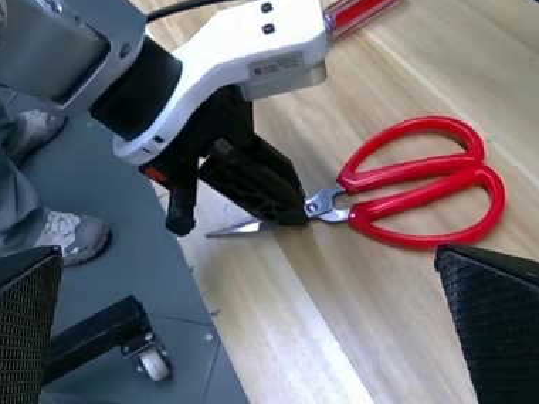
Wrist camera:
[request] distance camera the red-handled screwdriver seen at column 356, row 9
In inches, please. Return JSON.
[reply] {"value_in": 16.8}
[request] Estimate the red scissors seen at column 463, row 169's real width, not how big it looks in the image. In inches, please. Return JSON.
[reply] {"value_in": 3.6}
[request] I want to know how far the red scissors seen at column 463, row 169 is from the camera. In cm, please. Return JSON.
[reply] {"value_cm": 33.1}
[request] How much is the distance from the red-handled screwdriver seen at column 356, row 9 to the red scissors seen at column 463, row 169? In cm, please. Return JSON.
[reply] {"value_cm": 16.6}
